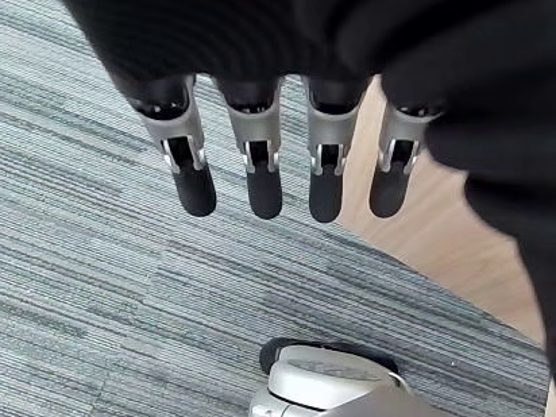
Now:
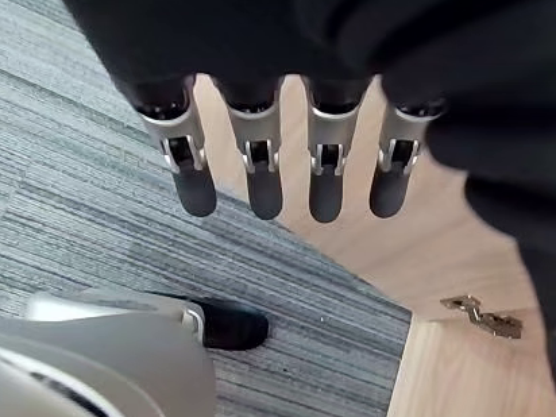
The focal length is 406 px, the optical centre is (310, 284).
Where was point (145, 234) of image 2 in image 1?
[275, 282]
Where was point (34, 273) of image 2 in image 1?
[182, 323]
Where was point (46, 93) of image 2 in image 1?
hidden
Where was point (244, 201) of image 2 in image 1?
[367, 245]
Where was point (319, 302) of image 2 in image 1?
[448, 345]
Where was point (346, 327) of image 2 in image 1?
[479, 371]
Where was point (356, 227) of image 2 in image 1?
[506, 268]
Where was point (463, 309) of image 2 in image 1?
out of view
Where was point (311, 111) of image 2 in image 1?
on the gripper
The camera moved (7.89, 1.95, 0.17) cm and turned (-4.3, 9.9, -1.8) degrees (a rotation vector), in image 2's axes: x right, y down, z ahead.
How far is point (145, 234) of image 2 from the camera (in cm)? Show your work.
Same point in image 1: (275, 282)
Lens distortion: small
Corrected for the turn = (275, 282) rotated by (4.3, -9.9, 1.8) degrees = (203, 249)
Shift in x = 203 - 145 = 58 px
Pixels from centre = 203 - 310 = -107 px
Depth = (focal length * move right - pixels from centre * move ahead) / shift = (406 * 7.89 - (-107) * 0.17) / 58 = (3203.34 - (-18.19)) / 58 = 3221.53 / 58 = 55.5 cm
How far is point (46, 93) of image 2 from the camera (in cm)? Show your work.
Same point in image 1: hidden, so can't triangulate
Estimated depth ~ 54.0 cm
